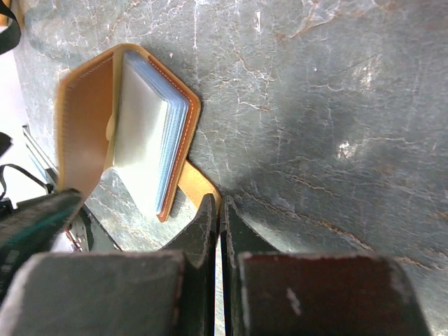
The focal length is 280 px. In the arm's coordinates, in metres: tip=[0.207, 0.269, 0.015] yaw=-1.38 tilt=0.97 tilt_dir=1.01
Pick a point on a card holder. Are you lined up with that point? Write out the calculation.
Card holder: pixel (87, 101)
Spot straight below the gripper: (227, 198)
Error right in the picture ≈ -0.079 m
Error up in the picture ≈ 0.052 m
Picture right, in the arm's axes = (cos(yaw), sin(yaw)) = (cos(-1.38), sin(-1.38)) = (0.190, -0.982)
Picture up, in the arm's axes = (-sin(yaw), cos(yaw)) = (0.982, 0.190)
Move = error right * picture right + error up * picture up = -0.079 * (0.190, -0.982) + 0.052 * (0.982, 0.190) = (0.036, 0.087) m
New position = tip + move = (0.207, 0.269) + (0.036, 0.087) = (0.243, 0.356) m
Distance to move = sqrt(0.036^2 + 0.087^2) = 0.094 m
Lined up (within 0.02 m)? 0.094 >= 0.02, so no
